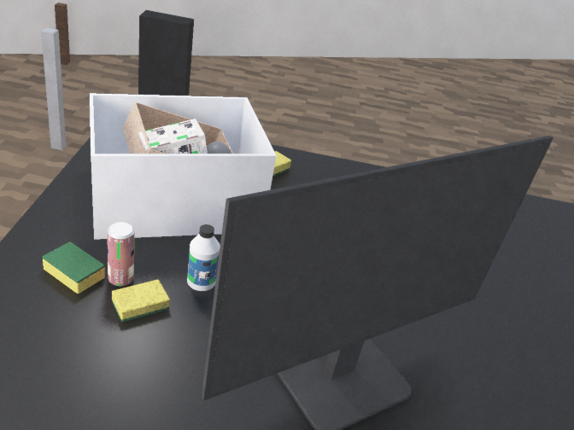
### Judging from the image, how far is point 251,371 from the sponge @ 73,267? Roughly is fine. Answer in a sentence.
Point 251,371 and the sponge @ 73,267 sit about 49 cm from each other.

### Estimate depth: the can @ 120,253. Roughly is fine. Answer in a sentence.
The image puts the can @ 120,253 at a depth of 113 cm.

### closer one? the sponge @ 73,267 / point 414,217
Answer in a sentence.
For the sponge @ 73,267 versus point 414,217, closer to the camera is point 414,217.

